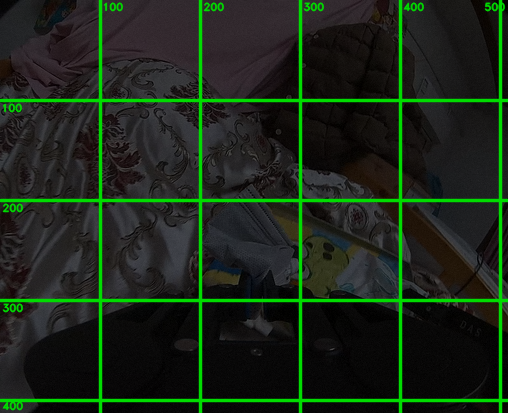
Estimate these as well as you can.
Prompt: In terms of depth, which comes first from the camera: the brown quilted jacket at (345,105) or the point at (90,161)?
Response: the point at (90,161)

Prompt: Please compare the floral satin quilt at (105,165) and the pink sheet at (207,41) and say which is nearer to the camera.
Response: the floral satin quilt

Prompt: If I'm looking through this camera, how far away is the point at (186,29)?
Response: 0.625 metres

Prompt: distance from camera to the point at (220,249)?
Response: 0.133 metres

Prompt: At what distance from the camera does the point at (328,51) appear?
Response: 0.668 metres

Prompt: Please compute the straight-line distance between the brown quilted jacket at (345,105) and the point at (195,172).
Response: 0.577 metres

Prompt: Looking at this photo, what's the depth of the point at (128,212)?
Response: 0.340 metres

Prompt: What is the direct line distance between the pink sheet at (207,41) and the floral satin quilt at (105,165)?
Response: 0.676 metres

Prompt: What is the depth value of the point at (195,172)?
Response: 0.474 metres

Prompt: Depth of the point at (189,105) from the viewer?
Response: 0.510 metres

